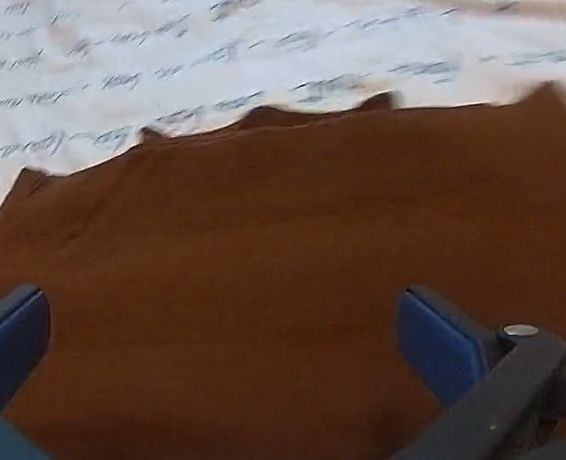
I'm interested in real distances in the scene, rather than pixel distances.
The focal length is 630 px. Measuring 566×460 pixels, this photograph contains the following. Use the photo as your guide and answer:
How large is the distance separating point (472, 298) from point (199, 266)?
0.13 meters

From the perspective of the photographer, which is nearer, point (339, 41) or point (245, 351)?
point (245, 351)

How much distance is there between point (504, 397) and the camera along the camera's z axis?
0.251 feet

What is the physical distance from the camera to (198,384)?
0.838ft

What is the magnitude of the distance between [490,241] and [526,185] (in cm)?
3.1

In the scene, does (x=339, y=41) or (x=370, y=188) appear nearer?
(x=370, y=188)

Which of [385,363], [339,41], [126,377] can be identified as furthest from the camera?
[339,41]

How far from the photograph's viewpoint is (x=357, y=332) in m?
0.25

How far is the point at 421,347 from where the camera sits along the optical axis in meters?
0.12

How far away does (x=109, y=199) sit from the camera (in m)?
0.36

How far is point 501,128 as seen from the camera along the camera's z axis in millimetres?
281

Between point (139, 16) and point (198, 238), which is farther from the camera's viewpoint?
point (139, 16)

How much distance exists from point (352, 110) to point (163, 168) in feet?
0.36

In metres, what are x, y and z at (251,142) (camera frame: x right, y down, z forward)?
(-0.017, -0.047, 0.342)

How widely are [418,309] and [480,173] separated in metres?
0.16

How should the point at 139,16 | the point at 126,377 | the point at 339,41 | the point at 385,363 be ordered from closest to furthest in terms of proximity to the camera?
the point at 385,363 → the point at 126,377 → the point at 339,41 → the point at 139,16

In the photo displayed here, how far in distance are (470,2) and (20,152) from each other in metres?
0.34

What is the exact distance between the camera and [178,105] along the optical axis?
0.42 m

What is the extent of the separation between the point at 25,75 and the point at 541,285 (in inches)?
19.66

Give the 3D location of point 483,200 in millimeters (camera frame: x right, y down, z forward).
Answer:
(85, -11, 261)

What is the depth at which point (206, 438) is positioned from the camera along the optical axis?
0.24 metres

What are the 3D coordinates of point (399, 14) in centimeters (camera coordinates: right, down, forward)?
(8.0, -14.2, 40.5)

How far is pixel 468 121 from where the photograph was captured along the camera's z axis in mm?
294
